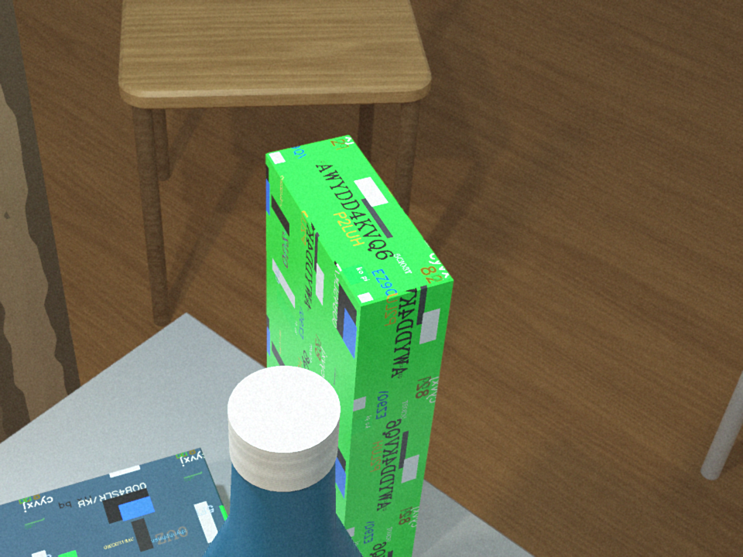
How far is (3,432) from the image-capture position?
79.6cm

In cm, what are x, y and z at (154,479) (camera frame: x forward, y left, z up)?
(52.6, 10.1, -9.3)

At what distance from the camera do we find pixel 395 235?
0.42 metres

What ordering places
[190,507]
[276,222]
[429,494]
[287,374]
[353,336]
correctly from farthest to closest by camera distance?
[429,494]
[190,507]
[276,222]
[353,336]
[287,374]

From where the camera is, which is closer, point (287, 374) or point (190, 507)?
point (287, 374)

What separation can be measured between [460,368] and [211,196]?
0.60 m

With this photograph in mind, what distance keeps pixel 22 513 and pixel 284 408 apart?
25.5 cm

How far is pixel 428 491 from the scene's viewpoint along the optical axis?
56.8cm

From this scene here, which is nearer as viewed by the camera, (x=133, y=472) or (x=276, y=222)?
(x=276, y=222)

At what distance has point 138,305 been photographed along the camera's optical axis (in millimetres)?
1891

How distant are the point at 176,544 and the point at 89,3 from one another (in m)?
2.27

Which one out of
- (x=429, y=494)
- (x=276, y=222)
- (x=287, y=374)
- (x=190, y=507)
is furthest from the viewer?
(x=429, y=494)

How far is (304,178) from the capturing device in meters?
0.45

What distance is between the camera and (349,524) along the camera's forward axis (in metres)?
0.49

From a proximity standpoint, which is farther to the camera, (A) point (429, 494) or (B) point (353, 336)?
(A) point (429, 494)

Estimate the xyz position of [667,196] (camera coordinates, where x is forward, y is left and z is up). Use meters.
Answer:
(2.190, -0.571, 0.159)

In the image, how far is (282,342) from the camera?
0.51 meters

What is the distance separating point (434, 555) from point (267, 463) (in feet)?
0.87

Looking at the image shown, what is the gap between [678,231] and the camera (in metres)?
2.11

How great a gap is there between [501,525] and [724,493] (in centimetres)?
34.6

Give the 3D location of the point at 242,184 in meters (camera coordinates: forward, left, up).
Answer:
(2.138, 0.243, 0.177)

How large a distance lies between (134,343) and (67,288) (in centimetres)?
17.4

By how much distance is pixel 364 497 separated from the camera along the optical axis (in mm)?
480
